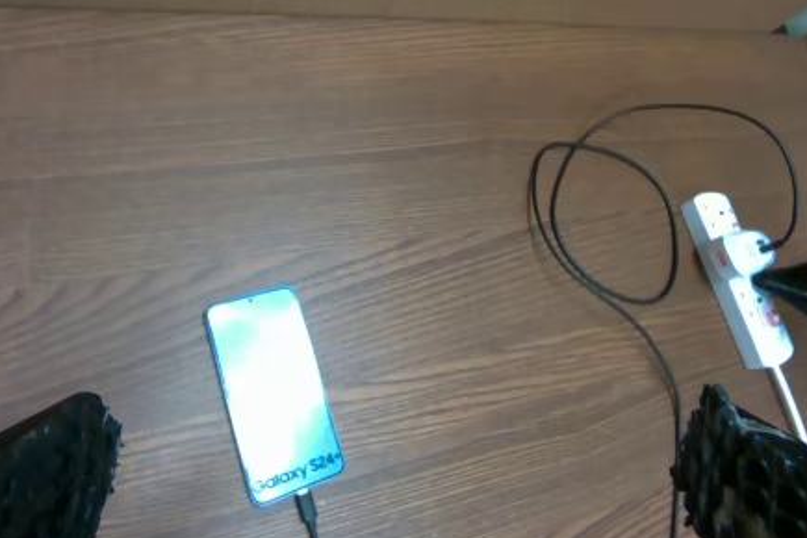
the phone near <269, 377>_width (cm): 7.6
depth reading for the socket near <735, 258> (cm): 66.1
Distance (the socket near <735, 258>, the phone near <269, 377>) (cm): 51.0
